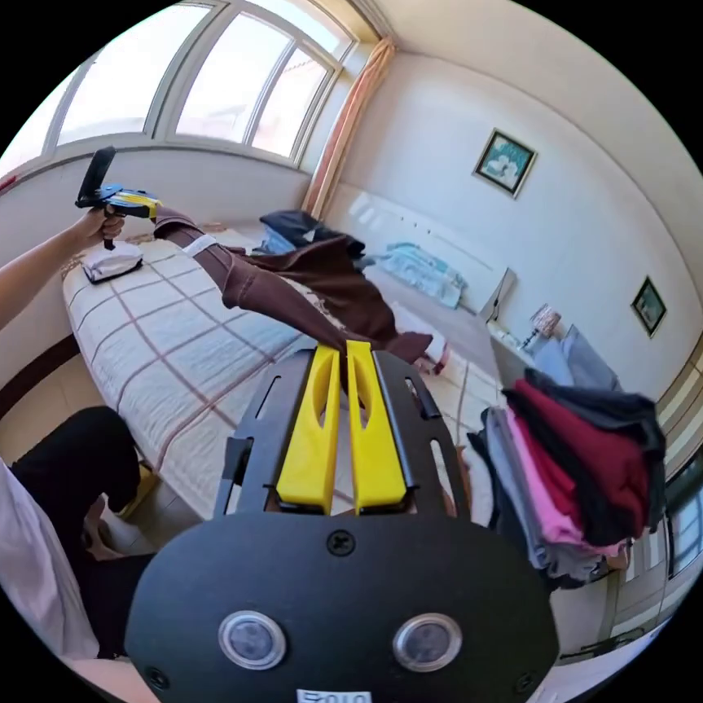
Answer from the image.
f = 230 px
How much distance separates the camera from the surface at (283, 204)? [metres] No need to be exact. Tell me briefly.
Around 1.7 m.

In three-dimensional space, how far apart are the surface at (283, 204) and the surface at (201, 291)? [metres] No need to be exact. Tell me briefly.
Straight line: 1.5 m.

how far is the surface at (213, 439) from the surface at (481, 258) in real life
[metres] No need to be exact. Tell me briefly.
Estimated: 2.3 m.

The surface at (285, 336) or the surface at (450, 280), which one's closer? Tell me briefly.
The surface at (285, 336), it seems.

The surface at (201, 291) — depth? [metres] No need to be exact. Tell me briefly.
Roughly 0.6 m from the viewpoint.

